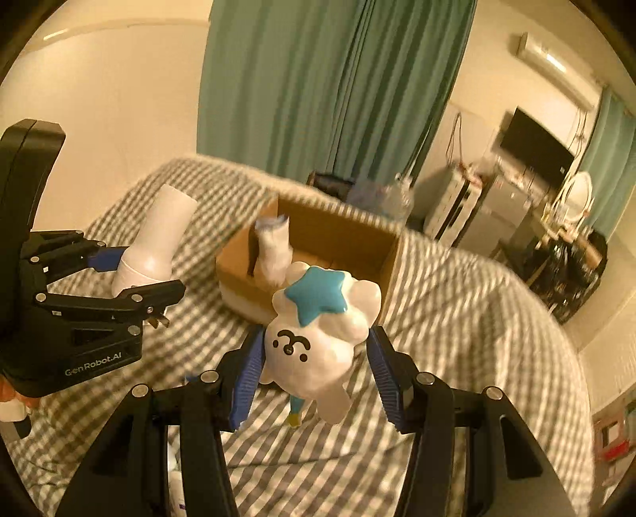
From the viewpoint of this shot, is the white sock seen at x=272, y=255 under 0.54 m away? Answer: Yes
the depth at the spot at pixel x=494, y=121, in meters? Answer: Its depth is about 1.397 m.
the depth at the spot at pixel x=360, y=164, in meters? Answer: Close to 2.243 m.
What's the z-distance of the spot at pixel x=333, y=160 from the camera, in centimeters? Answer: It's 229.0 cm away.
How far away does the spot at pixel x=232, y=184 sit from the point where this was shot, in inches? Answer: Maybe 21.8 in.
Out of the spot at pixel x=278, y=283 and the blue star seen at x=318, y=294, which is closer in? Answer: The blue star seen at x=318, y=294.
